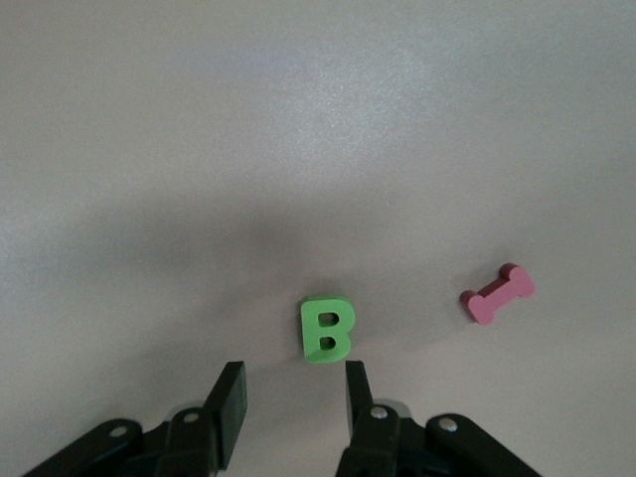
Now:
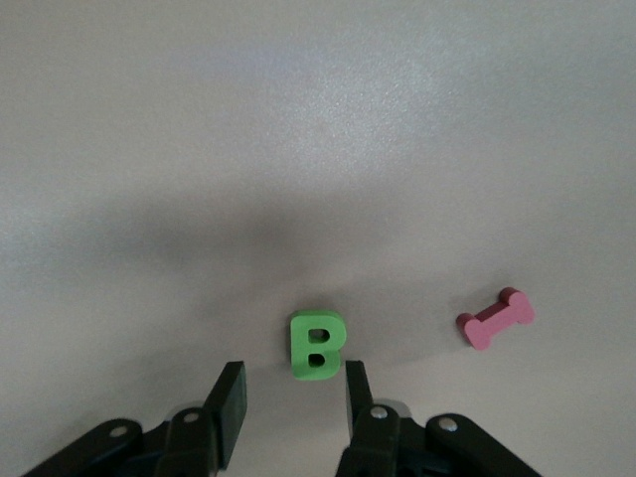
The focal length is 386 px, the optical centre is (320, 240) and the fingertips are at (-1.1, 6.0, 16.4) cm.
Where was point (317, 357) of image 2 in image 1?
[328, 340]
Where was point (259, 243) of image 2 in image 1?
[266, 234]
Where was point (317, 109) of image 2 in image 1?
[315, 101]
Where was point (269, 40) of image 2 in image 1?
[266, 37]
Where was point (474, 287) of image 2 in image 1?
[475, 265]
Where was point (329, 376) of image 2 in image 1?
[341, 357]
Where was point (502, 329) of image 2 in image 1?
[504, 303]
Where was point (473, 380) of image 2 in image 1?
[479, 355]
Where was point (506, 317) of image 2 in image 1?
[507, 291]
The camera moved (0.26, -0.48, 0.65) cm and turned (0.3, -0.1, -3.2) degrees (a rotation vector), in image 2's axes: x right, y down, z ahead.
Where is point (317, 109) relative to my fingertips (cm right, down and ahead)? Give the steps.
In image 1: (315, 101)
Lens distortion: small
Without the rotation = (315, 101) rotated by (-0.3, 0.1, 3.2) degrees = (323, 103)
Shift in x = 323 − 317 = 6 px, too small to triangulate
Depth by eye ≈ 15.9 cm
Right of the camera = (x − centre x) × depth / focal length = (317 − 320) × 15.9 / 386 = -0.1 cm
Down from the camera = (y − centre y) × depth / focal length = (109 − 240) × 15.9 / 386 = -5.4 cm
Offset = (right, down, depth) − fingertips = (-0.1, -5.4, 15.9) − (-1.1, 6.0, 16.4) = (1.0, -11.4, -0.5) cm
Would the fingertips close on that exact spot? no
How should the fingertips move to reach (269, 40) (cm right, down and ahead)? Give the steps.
In image 1: (266, 37)
Lens distortion: small
Without the rotation = (266, 37) rotated by (-0.3, 0.1, 3.2) degrees = (278, 37)
Shift in x = 278 − 269 = 9 px, too small to triangulate
Depth by eye ≈ 15.3 cm
Right of the camera = (x − centre x) × depth / focal length = (269 − 320) × 15.3 / 386 = -2.0 cm
Down from the camera = (y − centre y) × depth / focal length = (40 − 240) × 15.3 / 386 = -7.9 cm
Offset = (right, down, depth) − fingertips = (-2.0, -7.9, 15.3) − (-1.1, 6.0, 16.4) = (-0.9, -13.9, -1.1) cm
Would the fingertips close on that exact spot? no
